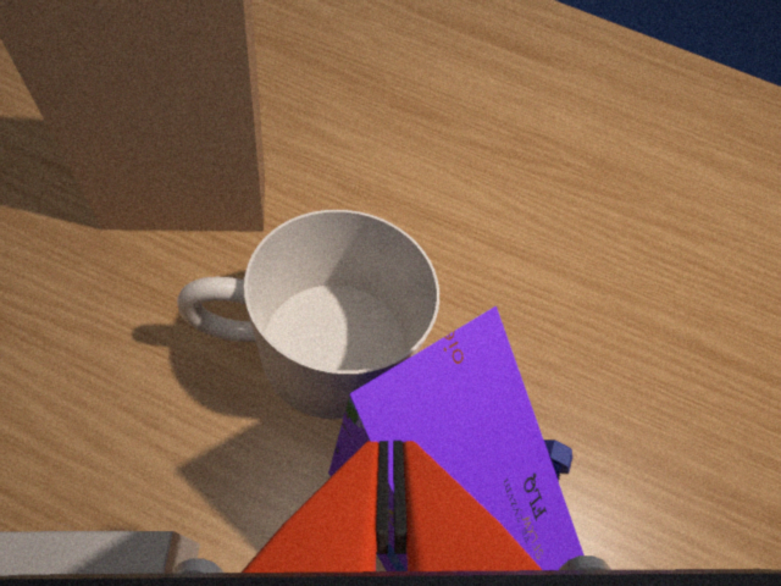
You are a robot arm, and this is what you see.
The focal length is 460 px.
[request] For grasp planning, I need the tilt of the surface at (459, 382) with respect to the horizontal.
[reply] 36 deg
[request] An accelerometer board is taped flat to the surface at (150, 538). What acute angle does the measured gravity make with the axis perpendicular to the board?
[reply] 1 deg
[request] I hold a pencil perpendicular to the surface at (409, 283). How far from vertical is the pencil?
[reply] 87 deg
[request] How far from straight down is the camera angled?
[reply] 34 deg
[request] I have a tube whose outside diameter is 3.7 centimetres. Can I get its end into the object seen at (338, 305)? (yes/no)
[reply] yes
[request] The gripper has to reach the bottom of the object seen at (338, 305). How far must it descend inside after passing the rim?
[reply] 5.8 centimetres
